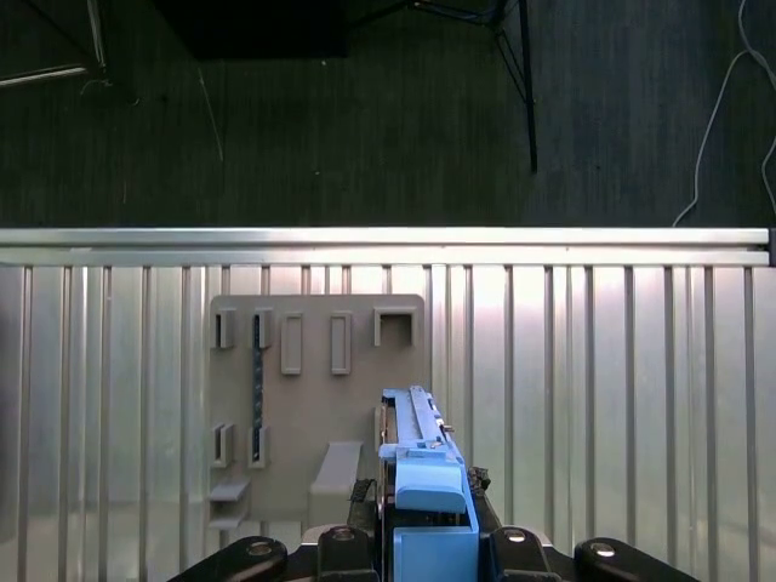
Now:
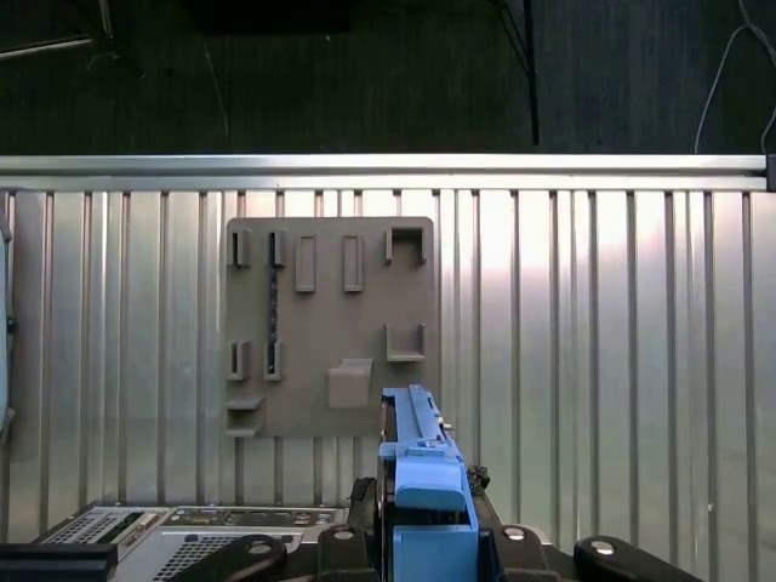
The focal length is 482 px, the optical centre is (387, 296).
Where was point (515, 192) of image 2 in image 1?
[509, 266]
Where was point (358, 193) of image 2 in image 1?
[346, 268]
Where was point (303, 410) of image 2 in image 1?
[290, 494]
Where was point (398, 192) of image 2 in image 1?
[388, 267]
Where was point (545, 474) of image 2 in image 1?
hidden
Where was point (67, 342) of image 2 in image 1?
[46, 422]
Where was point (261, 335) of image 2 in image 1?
[245, 420]
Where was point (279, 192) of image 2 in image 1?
[265, 266]
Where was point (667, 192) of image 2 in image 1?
[667, 267]
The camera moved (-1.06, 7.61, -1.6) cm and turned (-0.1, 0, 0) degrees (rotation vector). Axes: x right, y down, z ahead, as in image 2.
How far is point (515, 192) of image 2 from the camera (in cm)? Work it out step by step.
Match in image 1: (509, 266)
Lens distortion: small
With the camera's turn undone = (509, 266) rotated by (0.1, 0, 0) degrees = (509, 265)
Shift in y = 265 − 192 = 73 px
Pixels from centre = 265 − 296 = -31 px
Depth = (focal length × move down − pixels from centre × move ahead) / shift = (482 × 7.61 − (-31) × (-1.6)) / 73 = (3668.02 − 49.6) / 73 = 3618.42 / 73 = 49.6 cm
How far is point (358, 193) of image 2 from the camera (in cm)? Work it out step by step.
Match in image 1: (346, 268)
Lens distortion: small
With the camera's turn undone = (346, 268) rotated by (0.1, 0, 0) degrees = (346, 267)
Shift in y = 267 − 193 = 74 px
Pixels from centre = 267 − 296 = -29 px
Depth = (focal length × move down − pixels from centre × move ahead) / shift = (482 × 7.61 − (-29) × (-1.6)) / 74 = (3668.02 − 46.4) / 74 = 3621.62 / 74 = 48.9 cm
